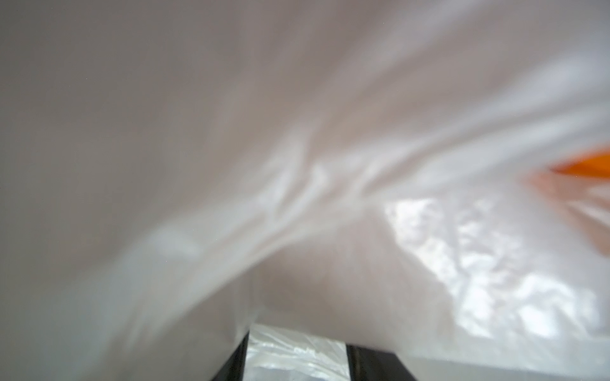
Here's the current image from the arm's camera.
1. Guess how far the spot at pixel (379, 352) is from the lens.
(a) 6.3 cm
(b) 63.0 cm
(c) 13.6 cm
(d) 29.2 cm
a
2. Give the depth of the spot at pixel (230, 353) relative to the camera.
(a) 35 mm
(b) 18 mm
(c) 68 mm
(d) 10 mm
c
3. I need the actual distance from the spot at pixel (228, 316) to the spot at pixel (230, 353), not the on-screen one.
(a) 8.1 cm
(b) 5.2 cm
a
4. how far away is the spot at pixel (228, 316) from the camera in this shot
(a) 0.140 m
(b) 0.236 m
a
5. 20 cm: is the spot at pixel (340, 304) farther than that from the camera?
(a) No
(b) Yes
a
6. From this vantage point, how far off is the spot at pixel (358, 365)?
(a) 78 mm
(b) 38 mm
a
